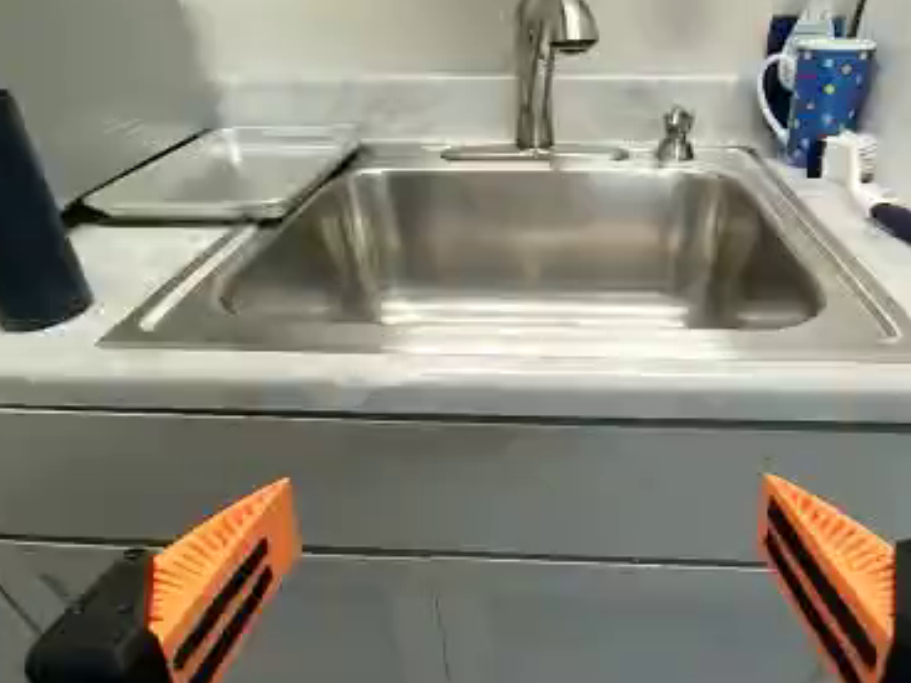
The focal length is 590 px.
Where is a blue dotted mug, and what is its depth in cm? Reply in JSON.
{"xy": [833, 65], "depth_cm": 64.9}
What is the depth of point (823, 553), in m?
0.141
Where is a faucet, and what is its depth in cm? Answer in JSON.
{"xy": [558, 25], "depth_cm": 54.5}
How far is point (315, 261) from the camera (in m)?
0.641
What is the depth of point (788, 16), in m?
0.729
